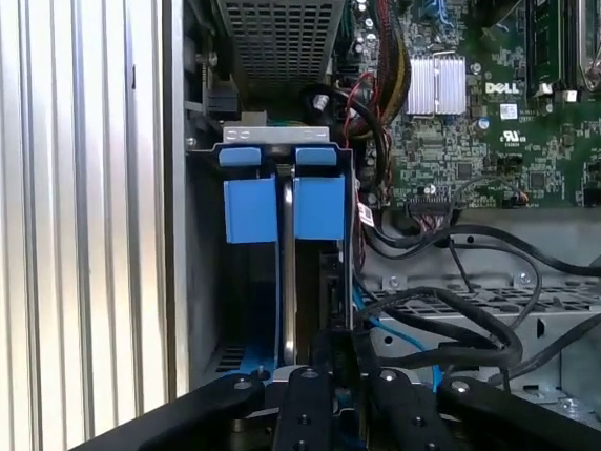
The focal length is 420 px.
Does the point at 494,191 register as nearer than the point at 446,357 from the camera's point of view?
No

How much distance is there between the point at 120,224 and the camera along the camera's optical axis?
12.59 inches

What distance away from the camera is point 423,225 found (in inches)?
12.25

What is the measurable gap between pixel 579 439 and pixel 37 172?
355 mm

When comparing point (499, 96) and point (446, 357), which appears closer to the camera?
point (446, 357)

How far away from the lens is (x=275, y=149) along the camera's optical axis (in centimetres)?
17.7

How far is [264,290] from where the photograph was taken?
12.31 inches

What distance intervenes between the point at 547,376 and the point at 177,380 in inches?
8.17

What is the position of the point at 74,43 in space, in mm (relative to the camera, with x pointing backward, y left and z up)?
(-319, 174, 140)

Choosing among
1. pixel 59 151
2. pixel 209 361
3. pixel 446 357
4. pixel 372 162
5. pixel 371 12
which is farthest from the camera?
pixel 59 151

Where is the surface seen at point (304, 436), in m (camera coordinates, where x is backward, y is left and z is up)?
(-0.080, -0.001, -0.041)

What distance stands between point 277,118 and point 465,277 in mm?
190

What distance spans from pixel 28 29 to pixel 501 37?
1.189ft

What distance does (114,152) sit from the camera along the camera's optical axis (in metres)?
0.320

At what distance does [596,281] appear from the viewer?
0.300m

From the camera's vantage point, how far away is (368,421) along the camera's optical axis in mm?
99

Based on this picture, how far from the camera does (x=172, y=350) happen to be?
161 millimetres
